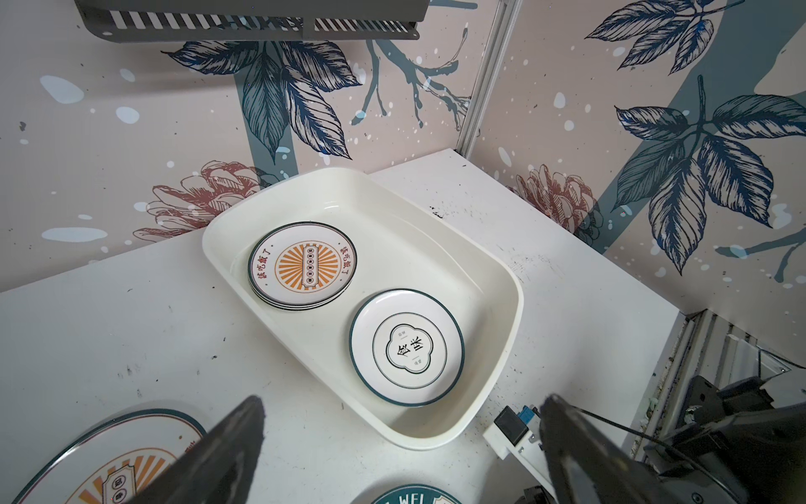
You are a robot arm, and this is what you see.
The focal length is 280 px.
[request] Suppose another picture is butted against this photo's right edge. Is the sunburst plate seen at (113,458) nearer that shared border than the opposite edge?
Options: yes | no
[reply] no
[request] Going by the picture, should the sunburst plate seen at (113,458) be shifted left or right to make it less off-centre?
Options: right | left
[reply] right
